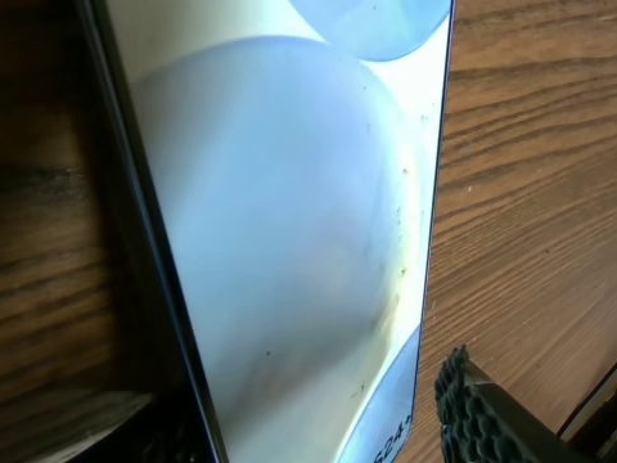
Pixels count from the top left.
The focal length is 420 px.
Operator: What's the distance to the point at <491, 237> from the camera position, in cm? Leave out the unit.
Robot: 14.7
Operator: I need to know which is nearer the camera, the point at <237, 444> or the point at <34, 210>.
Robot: point at <34, 210>
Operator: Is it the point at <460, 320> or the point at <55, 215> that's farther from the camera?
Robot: point at <460, 320>
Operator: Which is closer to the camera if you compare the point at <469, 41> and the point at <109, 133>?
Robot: point at <109, 133>
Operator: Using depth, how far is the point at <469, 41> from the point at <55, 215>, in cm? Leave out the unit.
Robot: 9.8
